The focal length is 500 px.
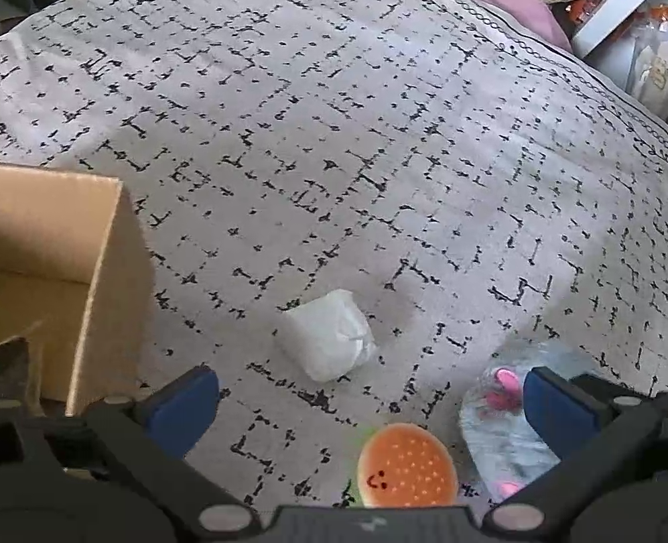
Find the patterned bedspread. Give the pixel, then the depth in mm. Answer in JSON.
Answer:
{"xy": [378, 108], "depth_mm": 395}

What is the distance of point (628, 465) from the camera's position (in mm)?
69

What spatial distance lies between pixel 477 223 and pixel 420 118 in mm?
116

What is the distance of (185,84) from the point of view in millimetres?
356

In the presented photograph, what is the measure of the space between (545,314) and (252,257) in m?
0.195

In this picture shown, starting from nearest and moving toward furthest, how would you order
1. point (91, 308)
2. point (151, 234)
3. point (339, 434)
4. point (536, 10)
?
point (91, 308) → point (339, 434) → point (151, 234) → point (536, 10)

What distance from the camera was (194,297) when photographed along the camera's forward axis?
0.274 m

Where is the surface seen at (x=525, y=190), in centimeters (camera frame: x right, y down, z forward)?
(15.3, -6.5, 37.5)

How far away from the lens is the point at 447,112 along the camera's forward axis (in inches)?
16.54

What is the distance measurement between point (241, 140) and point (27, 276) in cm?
17.0

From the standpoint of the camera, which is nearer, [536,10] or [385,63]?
[385,63]

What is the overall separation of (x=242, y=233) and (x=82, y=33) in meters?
0.247

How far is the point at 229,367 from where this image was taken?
10.11 inches

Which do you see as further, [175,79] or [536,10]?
[536,10]

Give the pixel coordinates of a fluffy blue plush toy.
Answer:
(495, 426)

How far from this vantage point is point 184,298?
0.273m

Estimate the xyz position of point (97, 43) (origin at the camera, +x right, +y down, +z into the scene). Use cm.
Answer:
(-20.1, -18.6, 35.2)

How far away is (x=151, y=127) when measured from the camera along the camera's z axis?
1.063 feet

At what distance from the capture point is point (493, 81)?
0.469 meters

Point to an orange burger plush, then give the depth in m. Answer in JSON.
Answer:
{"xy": [408, 466], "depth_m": 0.214}
